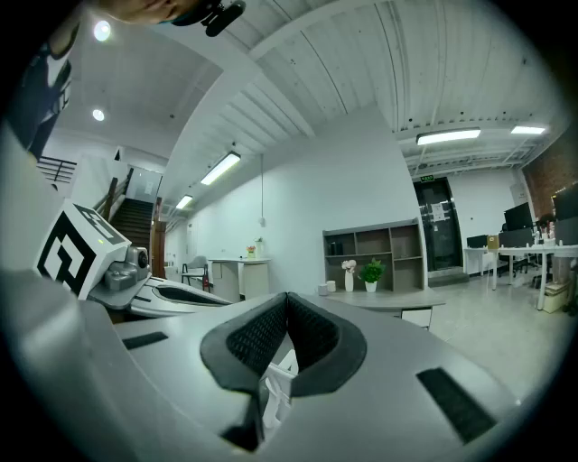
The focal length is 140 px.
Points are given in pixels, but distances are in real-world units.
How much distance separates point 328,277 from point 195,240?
3944mm

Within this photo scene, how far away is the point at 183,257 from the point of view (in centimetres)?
413.9

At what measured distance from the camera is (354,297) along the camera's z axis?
97.3 cm

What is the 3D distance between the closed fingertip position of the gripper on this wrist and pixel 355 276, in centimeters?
138.0

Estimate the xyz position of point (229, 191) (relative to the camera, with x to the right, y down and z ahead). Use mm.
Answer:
(-1286, -816, 2803)

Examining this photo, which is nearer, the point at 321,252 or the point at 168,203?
the point at 321,252

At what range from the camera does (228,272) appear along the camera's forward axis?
5.990 ft

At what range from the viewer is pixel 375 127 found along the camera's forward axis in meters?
1.24

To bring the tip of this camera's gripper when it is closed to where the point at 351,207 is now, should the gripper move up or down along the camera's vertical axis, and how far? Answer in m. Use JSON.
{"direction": "up", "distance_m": 0.282}

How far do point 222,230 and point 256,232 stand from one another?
3.575 ft

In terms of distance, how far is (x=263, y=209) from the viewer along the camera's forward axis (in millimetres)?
2123

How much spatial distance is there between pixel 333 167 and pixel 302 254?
111.1 cm

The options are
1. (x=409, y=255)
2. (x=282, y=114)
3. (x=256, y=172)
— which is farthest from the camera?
(x=256, y=172)

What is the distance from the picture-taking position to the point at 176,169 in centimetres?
229.6

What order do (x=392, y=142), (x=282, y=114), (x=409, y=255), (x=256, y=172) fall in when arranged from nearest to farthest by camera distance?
(x=409, y=255), (x=392, y=142), (x=282, y=114), (x=256, y=172)

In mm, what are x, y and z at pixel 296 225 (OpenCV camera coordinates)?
(104, -47, 1724)

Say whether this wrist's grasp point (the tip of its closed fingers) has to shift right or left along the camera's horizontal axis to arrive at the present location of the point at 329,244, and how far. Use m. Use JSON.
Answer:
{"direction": "right", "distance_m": 0.433}

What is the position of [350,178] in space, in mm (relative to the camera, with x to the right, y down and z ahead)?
(689, -561, 1380)

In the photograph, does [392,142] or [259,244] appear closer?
[392,142]

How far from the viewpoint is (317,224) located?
1.56 meters

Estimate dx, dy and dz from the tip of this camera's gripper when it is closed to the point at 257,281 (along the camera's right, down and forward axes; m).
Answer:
(-0.349, 0.556, 1.402)

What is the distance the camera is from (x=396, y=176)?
1107mm

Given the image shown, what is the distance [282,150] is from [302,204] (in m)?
1.09

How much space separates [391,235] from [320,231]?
0.74m

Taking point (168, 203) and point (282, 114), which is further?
point (168, 203)

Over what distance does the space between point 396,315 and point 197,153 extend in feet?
11.24

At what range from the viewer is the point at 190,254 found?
3.81 metres
